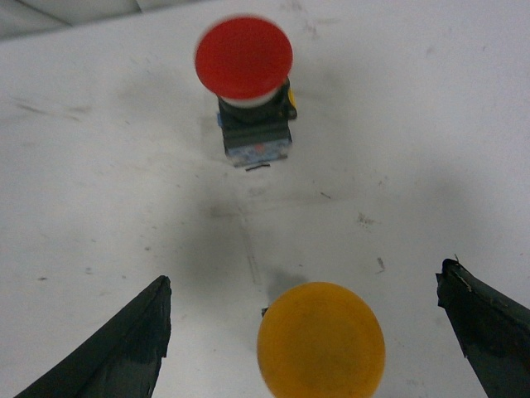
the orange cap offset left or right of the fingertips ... Right: 1 centimetre.
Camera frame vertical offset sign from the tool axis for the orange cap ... Down.
